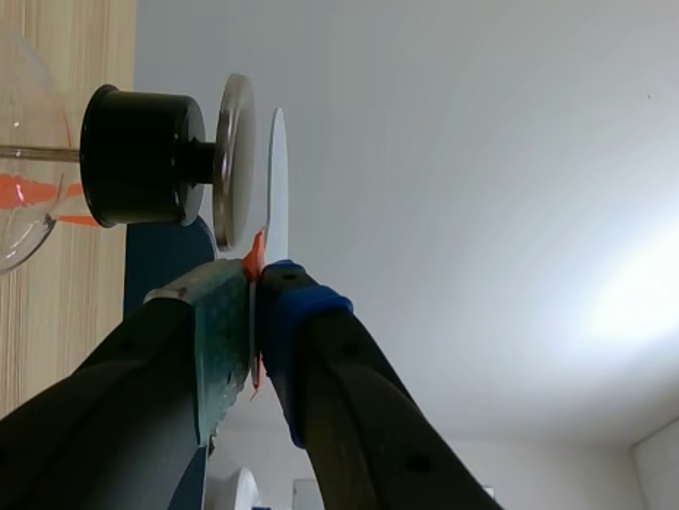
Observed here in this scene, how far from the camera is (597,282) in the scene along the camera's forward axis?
5.162 feet

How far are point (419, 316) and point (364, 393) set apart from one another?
1.68 meters

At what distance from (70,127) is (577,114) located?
114.2 cm

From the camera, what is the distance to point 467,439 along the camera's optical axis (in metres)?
2.56

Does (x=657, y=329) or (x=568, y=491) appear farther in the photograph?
(x=568, y=491)

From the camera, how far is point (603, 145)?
1.19 metres

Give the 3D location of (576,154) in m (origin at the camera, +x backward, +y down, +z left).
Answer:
(-1.211, -0.209, -0.489)

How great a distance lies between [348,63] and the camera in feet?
3.41

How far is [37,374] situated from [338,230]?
1.08m

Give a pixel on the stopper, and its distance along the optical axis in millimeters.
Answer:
(137, 157), 143 millimeters

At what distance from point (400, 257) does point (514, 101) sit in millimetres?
525

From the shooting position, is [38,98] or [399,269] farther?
[399,269]

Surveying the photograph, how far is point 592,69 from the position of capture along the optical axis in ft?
3.45

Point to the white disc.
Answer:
(275, 184)

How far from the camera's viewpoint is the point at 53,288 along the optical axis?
0.38 m

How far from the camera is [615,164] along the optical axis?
1233mm

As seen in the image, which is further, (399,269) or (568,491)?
(568,491)

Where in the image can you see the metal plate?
(235, 162)

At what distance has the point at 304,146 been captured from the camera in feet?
3.92

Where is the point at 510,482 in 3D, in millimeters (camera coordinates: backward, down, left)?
(-2468, 982, -735)
